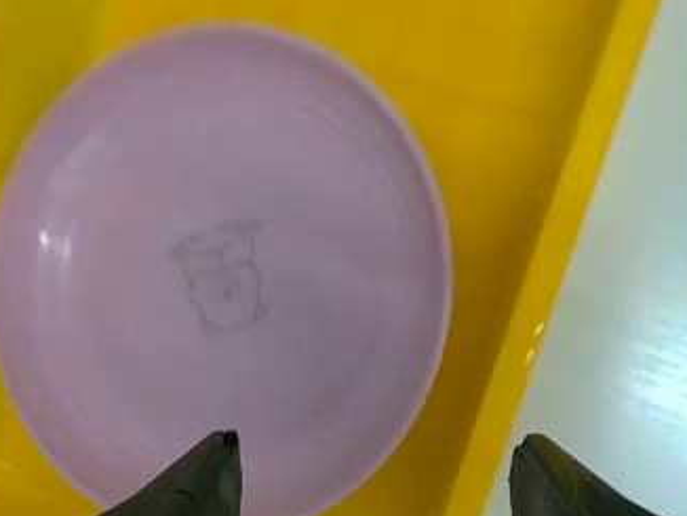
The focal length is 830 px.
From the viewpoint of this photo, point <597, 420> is 12.3 inches away.
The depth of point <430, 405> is 13.0 inches.
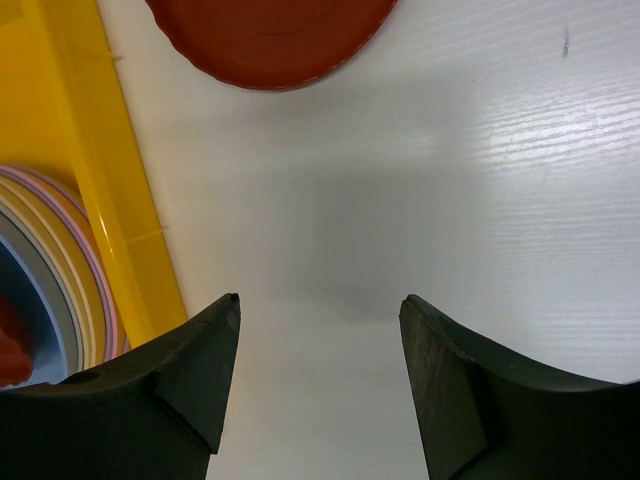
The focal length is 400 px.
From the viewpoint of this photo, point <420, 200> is 9.4 inches away.
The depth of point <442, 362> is 3.9 inches.
